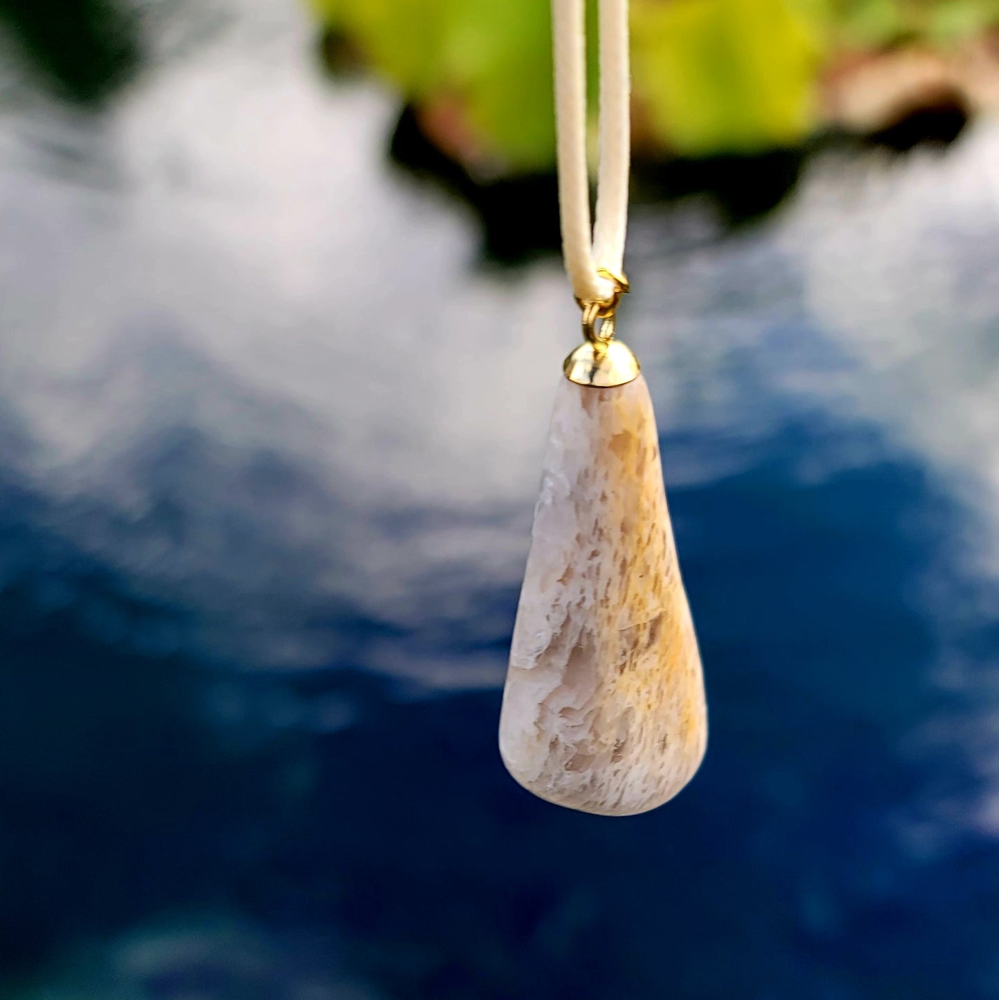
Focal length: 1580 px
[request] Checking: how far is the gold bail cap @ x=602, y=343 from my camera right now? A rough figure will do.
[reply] 13 centimeters
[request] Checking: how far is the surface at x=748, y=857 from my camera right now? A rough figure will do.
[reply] 18 centimeters
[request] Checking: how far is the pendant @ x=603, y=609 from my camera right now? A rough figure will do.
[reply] 13 centimeters
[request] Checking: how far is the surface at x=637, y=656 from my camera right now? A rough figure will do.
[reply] 14 centimeters
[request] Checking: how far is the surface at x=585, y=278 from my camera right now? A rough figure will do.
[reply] 13 centimeters
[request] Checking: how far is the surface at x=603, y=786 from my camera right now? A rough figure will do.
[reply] 14 centimeters
